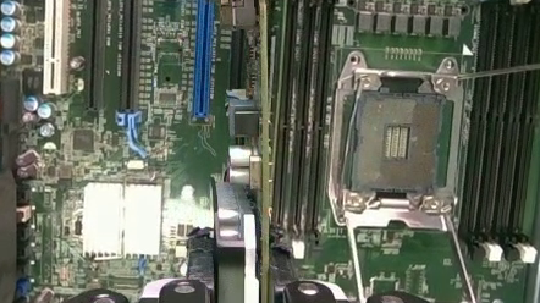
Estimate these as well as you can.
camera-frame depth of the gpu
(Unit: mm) 129 millimetres.
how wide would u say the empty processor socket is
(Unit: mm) 50 millimetres.
